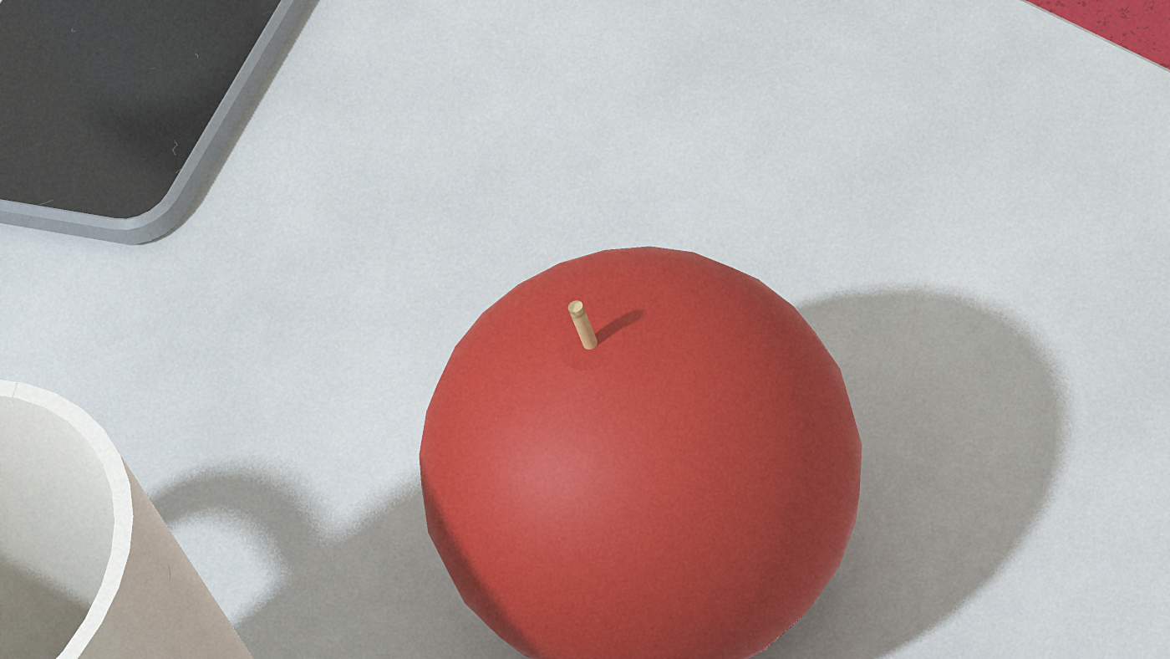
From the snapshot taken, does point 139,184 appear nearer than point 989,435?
No

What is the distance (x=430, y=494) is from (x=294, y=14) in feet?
0.638

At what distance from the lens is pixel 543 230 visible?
58.3 centimetres

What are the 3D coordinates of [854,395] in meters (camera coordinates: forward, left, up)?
(0.536, -0.052, -0.013)

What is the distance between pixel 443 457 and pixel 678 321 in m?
0.047

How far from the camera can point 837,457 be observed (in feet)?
1.548

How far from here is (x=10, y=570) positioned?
0.484 meters

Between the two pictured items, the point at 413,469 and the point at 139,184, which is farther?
the point at 139,184

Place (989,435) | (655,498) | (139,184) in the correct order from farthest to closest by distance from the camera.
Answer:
(139,184) > (989,435) > (655,498)

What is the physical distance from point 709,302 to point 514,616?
63 mm

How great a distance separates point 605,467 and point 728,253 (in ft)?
0.397

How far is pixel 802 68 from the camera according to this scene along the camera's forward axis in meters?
0.593

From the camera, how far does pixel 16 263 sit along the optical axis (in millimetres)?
617

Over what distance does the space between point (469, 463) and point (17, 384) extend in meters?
0.077

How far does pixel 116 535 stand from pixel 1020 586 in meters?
0.171

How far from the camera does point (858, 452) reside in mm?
485

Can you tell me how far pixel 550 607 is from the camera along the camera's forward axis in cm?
46.4

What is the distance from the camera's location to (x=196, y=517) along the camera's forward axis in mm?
558

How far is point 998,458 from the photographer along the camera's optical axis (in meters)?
0.518

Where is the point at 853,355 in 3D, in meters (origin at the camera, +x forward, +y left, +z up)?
(0.542, -0.053, -0.005)

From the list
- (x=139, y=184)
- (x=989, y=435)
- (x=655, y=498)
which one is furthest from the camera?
(x=139, y=184)

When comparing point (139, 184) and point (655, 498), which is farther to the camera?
point (139, 184)

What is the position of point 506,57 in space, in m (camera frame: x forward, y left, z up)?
(0.618, 0.018, 0.061)
